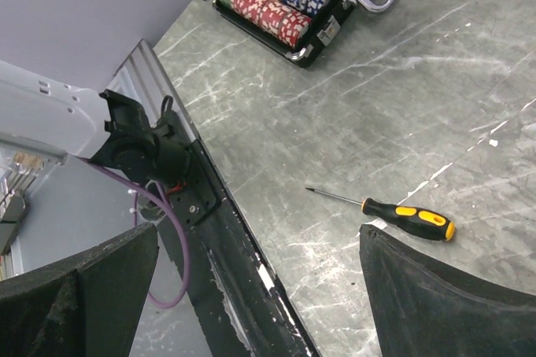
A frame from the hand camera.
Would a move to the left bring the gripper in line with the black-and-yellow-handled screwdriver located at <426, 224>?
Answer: no
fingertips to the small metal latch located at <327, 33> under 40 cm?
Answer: yes
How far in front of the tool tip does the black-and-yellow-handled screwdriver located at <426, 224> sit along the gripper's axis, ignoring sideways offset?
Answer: approximately 8.7 cm
